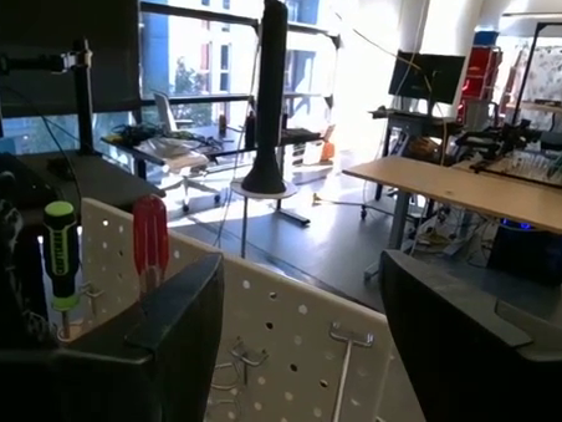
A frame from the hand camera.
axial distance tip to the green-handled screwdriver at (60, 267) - 22cm.
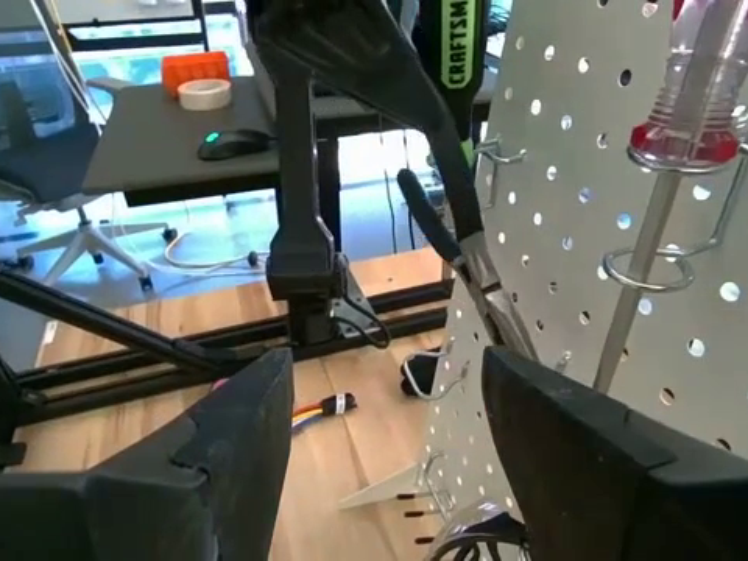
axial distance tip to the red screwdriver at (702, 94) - 4cm.
